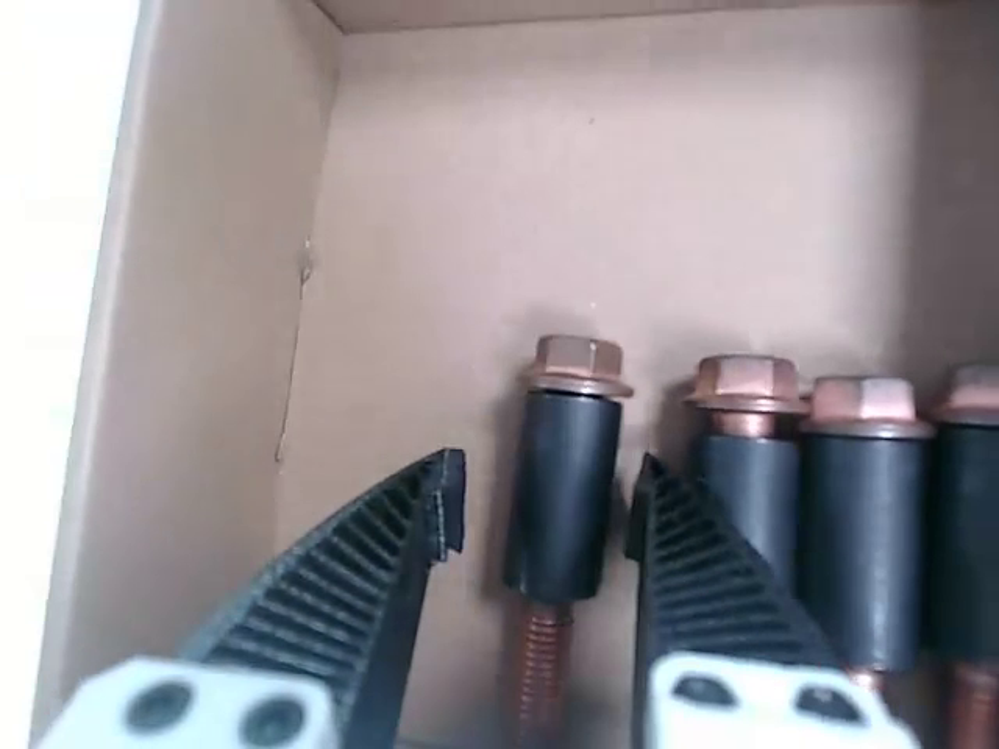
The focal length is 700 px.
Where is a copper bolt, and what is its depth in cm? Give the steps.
Position in the image: (746, 389)
Edges: (743, 436), (750, 355)
Size in the image = √((750 − 743)² + (436 − 355)²) = 81 px
Real size ≈ 1.5 cm
Distance = focal length × real size / size in the image = 700 × 1.5 / 81 = 13.0 cm
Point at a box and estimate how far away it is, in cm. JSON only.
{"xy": [366, 202], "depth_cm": 18.0}
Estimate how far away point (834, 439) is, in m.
0.13
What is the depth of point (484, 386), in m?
0.17
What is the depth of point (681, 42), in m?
0.16
